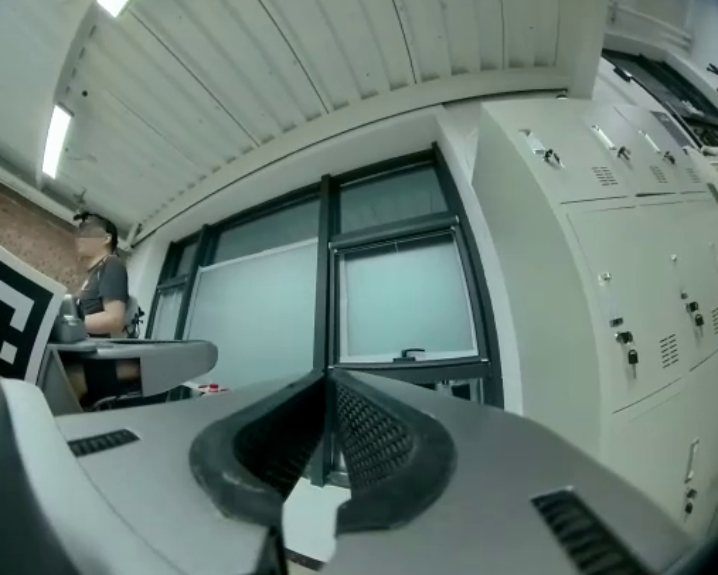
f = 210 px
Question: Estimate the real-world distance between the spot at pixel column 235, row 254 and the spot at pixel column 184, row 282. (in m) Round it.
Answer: Around 0.70 meters.

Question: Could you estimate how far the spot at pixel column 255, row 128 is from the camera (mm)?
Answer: About 1331 millimeters.

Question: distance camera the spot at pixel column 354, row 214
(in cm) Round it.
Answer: The depth is 157 centimeters.

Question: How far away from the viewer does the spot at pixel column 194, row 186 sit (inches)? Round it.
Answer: Looks like 69 inches.

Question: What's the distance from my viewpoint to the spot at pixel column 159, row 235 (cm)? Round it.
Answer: Close to 199 centimeters.

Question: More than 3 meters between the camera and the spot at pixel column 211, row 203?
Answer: No

